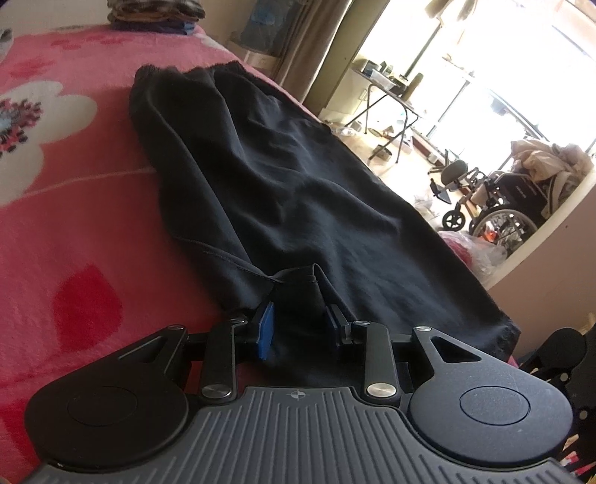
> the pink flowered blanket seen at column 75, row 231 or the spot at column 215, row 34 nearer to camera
The pink flowered blanket seen at column 75, row 231
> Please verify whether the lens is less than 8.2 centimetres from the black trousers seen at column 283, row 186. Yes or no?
No
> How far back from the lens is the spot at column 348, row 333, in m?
0.101 metres
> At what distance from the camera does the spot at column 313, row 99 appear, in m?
1.658 metres
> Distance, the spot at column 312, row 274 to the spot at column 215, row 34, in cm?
164.3 centimetres
